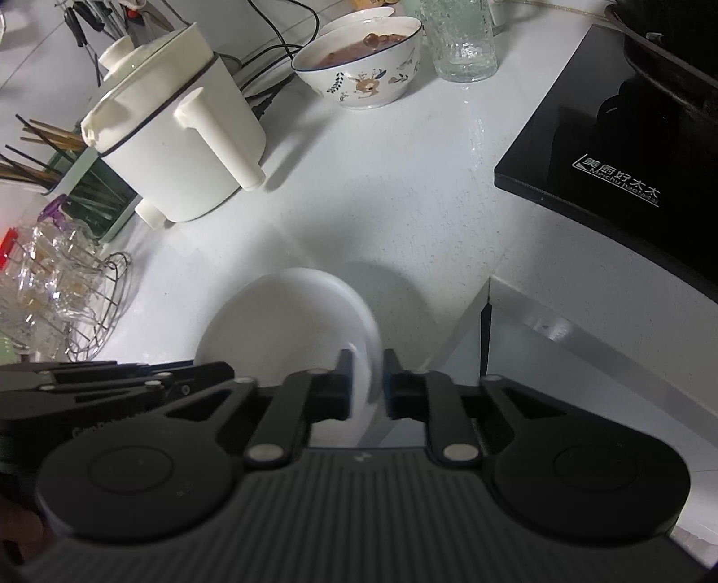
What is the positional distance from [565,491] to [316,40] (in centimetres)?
45.5

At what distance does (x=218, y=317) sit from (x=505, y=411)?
156 mm

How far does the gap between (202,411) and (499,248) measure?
0.631ft

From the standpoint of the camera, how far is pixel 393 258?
0.227m

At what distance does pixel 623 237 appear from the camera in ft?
0.559

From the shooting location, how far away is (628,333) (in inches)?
5.83

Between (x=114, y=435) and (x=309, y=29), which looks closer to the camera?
(x=114, y=435)

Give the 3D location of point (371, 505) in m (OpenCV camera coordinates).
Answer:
(0.001, 0.036, 0.043)

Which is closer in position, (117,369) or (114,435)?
(114,435)

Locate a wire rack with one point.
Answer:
(94,310)

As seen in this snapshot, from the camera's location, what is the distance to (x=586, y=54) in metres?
0.278

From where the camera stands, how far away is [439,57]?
1.004 feet

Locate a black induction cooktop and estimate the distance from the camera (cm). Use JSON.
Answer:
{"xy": [619, 149], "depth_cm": 19.6}

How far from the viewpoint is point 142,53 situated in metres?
0.210

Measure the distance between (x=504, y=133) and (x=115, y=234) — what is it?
0.545 m

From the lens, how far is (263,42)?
524 mm

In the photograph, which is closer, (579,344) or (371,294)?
(579,344)

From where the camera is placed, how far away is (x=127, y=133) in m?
0.224

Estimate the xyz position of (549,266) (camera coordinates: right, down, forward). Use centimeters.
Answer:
(11.7, -0.6, 18.7)
